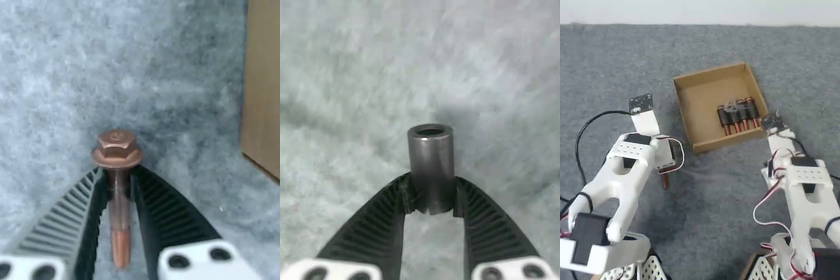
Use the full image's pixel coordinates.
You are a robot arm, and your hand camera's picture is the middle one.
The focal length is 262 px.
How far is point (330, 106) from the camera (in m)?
0.116
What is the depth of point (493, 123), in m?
0.126
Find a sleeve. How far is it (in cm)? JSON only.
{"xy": [430, 160], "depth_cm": 10.3}
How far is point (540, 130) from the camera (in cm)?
12.9
